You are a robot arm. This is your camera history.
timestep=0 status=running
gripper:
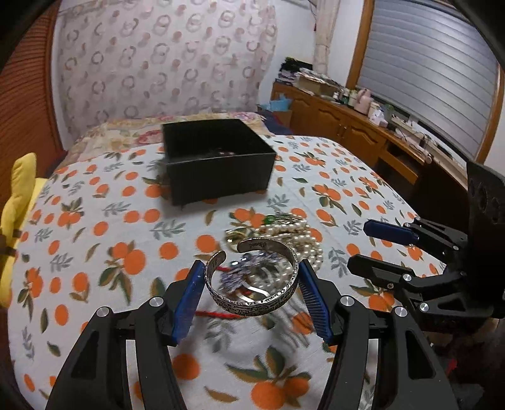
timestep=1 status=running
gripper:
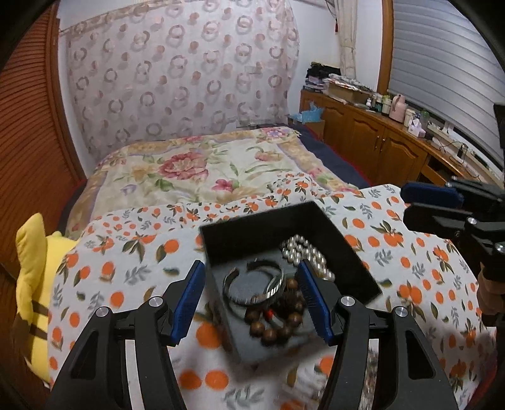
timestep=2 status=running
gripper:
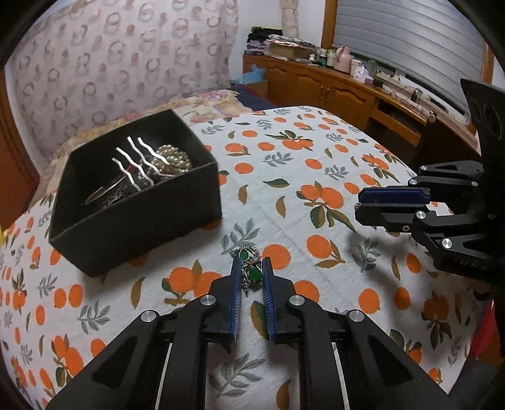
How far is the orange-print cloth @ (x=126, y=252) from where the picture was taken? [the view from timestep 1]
approximately 21.6 centimetres
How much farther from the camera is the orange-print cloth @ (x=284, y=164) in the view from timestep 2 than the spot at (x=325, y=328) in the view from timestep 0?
14.4 centimetres
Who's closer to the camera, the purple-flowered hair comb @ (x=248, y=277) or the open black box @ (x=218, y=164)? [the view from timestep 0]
the purple-flowered hair comb
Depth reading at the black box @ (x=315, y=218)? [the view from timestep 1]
approximately 20.8 centimetres
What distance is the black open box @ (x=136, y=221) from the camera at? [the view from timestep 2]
approximately 10.8 centimetres
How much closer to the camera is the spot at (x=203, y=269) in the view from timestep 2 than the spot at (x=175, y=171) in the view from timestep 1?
75.7 centimetres
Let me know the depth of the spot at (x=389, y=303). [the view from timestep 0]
approximately 16.1 centimetres
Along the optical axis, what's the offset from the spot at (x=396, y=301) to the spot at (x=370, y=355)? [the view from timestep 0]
approximately -4.3 centimetres
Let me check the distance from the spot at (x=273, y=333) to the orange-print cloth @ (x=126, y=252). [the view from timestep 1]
approximately 20.6 centimetres
